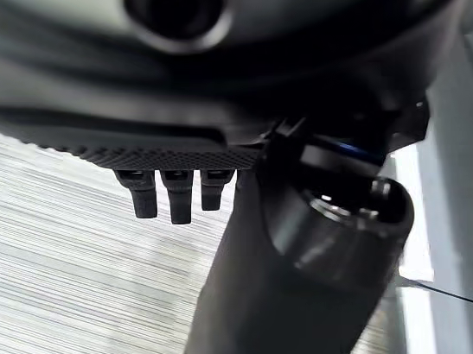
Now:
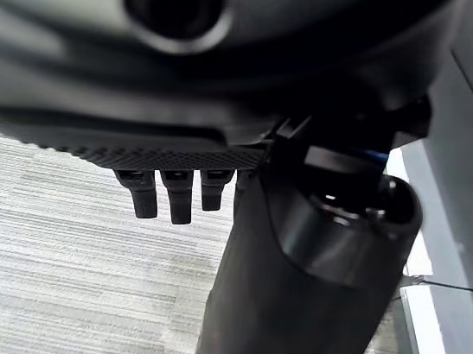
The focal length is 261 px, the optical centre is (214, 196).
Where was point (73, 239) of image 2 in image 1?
[80, 203]
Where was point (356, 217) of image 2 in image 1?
on the gripper
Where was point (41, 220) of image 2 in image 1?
[49, 182]
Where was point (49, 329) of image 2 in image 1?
[55, 285]
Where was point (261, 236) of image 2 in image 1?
on the gripper
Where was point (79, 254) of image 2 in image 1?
[86, 218]
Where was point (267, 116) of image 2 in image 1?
on the gripper
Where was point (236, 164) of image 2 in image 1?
on the gripper
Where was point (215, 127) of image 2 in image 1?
on the gripper
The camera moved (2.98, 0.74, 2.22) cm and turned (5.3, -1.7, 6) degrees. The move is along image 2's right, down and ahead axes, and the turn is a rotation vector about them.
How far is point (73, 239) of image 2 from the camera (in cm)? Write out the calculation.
Match in image 1: (80, 203)
Lens distortion: small
Without the rotation = (80, 203) rotated by (-5.3, 1.7, -6) degrees = (91, 241)
Shift in x = 91 - 73 = 18 px
Pixels from centre = 91 - 214 = -123 px
Depth = (focal length * move right - pixels from centre * move ahead) / shift = (261 * 2.98 - (-123) * 2.22) / 18 = (777.78 - (-273.06)) / 18 = 1050.84 / 18 = 58.4 cm
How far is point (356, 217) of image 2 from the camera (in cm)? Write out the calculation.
Match in image 1: it moves with the camera, so can't triangulate
Depth by eye: about 6.0 cm
